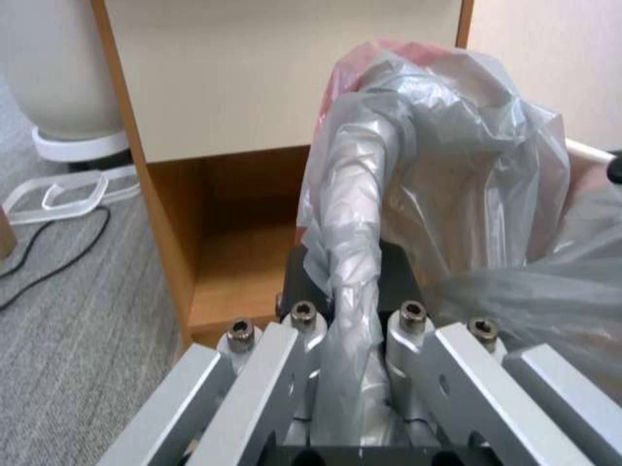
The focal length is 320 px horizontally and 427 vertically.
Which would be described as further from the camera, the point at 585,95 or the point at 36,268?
the point at 585,95

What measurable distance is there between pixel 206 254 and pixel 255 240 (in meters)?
0.093

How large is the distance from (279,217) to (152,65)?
371 millimetres

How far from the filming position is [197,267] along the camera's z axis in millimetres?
555

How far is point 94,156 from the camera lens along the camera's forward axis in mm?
924

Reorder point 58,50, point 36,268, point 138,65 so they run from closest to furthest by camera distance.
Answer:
point 138,65
point 36,268
point 58,50

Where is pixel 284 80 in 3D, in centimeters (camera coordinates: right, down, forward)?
(-2.9, -12.5, 34.7)

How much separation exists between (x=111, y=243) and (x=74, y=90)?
0.355 meters

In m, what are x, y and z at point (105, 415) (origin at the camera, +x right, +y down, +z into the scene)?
(-0.303, 0.203, 0.465)

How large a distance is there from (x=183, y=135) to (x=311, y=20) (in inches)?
6.70

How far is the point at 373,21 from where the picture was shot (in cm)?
33.1

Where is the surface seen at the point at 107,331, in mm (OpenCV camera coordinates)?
(-370, 134, 572)

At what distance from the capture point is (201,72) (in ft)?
1.085

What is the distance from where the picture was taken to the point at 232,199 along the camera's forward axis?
71.4 centimetres

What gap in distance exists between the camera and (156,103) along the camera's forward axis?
33.7 centimetres

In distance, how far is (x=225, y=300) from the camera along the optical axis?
0.513m

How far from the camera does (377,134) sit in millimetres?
114

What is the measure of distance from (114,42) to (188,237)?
248 millimetres

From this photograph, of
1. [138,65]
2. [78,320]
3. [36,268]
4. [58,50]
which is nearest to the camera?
[138,65]

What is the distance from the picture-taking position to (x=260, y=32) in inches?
12.71

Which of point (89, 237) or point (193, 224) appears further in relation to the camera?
point (89, 237)

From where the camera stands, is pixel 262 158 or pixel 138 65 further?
pixel 262 158

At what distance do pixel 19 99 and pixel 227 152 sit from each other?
2.801ft
